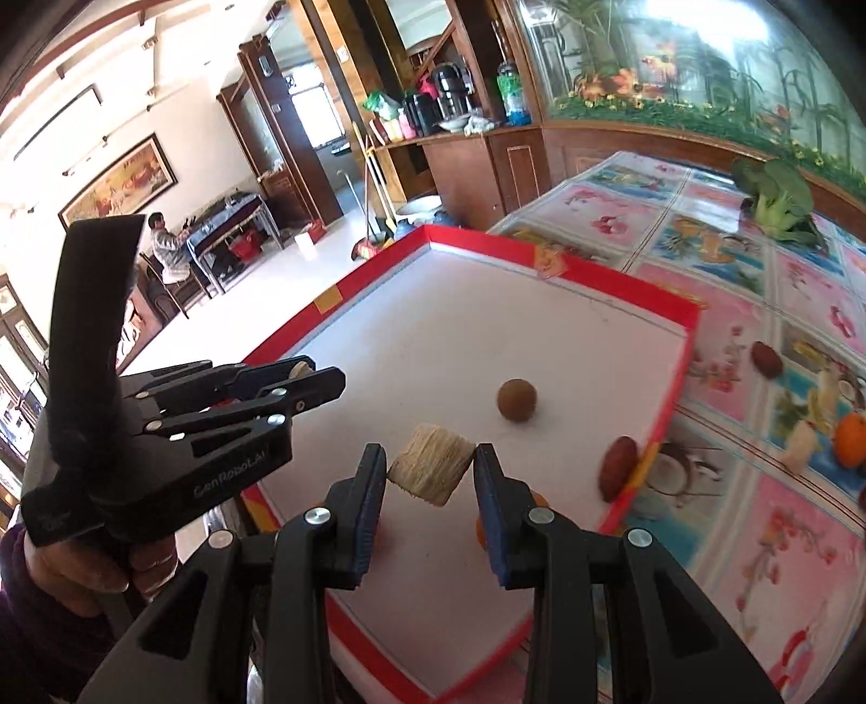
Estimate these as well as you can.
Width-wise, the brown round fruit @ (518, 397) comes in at 2.0 cm.
